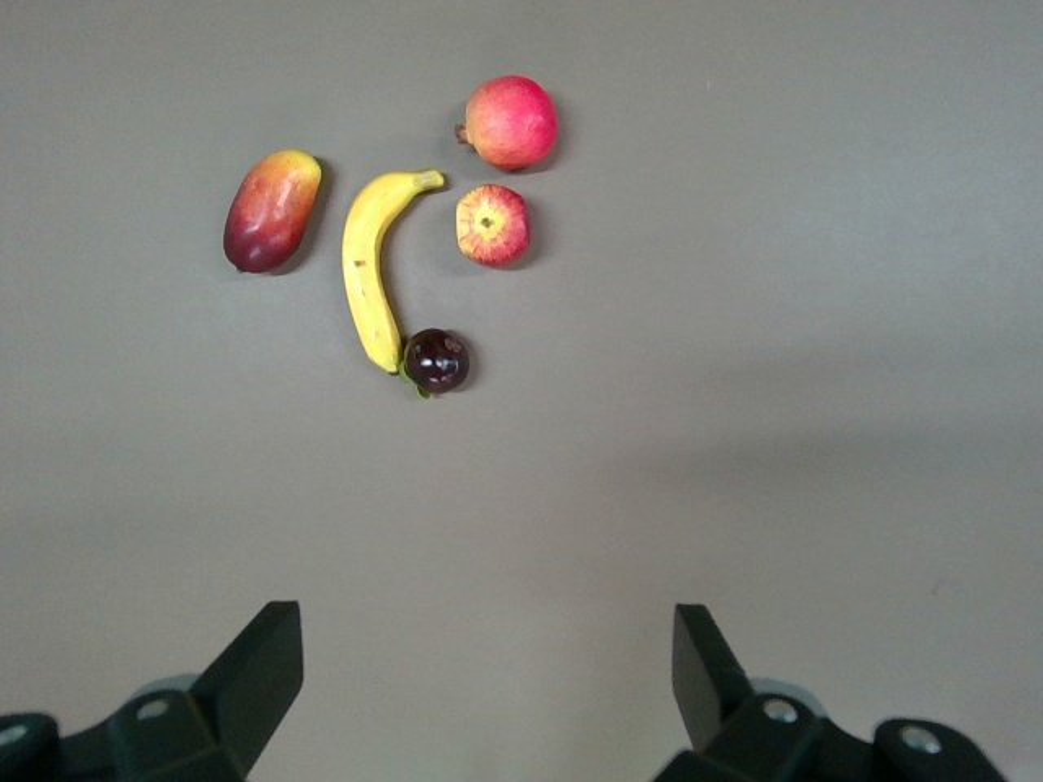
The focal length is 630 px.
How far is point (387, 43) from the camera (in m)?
0.582
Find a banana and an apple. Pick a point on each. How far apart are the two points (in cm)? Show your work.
Banana: at (388, 194), depth ≈ 56.7 cm
Apple: at (491, 212), depth ≈ 53.3 cm
Gap across the image ≈ 9.8 cm
Depth gap = 56.7 − 53.3 = 3.4 cm
Straight-line distance = √(gap across the image² + depth gap²) = √(9.8² + 3.4²) = 10.4 cm
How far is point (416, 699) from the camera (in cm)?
66.5
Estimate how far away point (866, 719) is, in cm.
63.4
